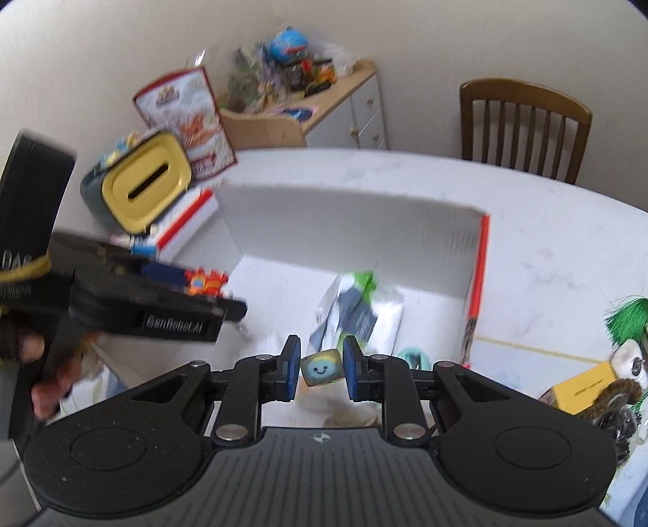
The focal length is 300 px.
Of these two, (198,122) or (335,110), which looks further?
(335,110)

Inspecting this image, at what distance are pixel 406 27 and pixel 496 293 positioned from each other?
0.888m

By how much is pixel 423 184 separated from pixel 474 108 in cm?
59.1

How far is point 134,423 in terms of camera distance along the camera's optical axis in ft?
0.176

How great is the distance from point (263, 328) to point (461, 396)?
247 mm

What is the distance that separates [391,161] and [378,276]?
24.8cm

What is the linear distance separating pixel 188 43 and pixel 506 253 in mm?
824

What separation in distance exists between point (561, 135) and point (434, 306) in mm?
851

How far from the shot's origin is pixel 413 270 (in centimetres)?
26.1

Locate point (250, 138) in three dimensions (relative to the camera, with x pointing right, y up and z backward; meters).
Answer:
(-0.144, 0.285, -0.587)

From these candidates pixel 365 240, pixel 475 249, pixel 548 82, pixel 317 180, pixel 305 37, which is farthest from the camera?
pixel 305 37

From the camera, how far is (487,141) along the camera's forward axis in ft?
2.551

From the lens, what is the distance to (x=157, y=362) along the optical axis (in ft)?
0.883

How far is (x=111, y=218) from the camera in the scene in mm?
420

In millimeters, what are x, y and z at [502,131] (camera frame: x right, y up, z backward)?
(554, 433, -737)

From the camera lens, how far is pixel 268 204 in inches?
11.49

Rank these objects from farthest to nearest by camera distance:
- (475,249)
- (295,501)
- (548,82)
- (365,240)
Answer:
(548,82), (365,240), (475,249), (295,501)

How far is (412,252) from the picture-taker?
0.249 metres

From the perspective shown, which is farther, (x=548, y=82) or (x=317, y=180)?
(x=548, y=82)

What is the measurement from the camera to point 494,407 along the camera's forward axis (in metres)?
0.060

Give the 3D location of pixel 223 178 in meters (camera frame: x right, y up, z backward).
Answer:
(-0.180, 0.181, -0.543)

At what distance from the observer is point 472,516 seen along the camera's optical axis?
0.033 metres
